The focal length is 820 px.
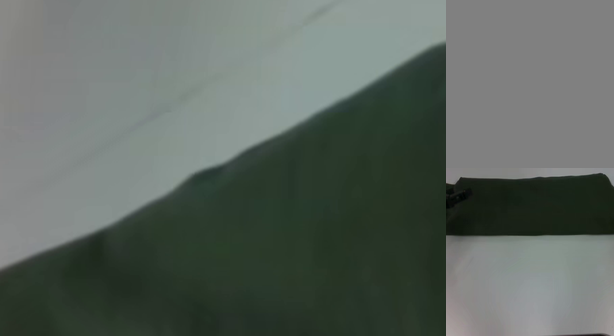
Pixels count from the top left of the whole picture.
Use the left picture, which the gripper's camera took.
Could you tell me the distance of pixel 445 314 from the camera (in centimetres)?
27.0

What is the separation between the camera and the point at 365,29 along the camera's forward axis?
0.42 meters

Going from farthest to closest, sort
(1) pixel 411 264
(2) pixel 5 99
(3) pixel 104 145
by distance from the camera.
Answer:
(2) pixel 5 99 → (3) pixel 104 145 → (1) pixel 411 264

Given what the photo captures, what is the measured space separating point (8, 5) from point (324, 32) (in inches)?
24.54

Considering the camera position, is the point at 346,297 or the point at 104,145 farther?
the point at 104,145

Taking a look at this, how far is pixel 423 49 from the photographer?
1.227ft

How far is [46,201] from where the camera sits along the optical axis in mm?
627

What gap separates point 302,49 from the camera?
45.6 centimetres

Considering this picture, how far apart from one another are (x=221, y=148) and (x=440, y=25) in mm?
151

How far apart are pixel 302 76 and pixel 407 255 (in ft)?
0.56

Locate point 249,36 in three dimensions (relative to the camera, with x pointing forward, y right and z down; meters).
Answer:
(0.512, 0.016, -0.082)

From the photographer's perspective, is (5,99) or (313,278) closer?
(313,278)

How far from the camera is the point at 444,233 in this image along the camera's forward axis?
0.29 meters

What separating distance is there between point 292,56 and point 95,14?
333 mm

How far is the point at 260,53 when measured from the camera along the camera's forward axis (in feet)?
1.61

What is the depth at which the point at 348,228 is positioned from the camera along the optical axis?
32.8 centimetres

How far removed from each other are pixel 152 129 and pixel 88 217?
2.85 inches

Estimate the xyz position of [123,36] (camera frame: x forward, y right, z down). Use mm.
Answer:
(671, -79, -105)

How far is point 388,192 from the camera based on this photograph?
318 millimetres

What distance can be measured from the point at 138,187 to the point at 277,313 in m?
0.20

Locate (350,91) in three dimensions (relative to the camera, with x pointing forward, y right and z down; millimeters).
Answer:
(402, 63, -38)

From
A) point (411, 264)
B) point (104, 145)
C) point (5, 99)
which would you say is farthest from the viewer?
point (5, 99)
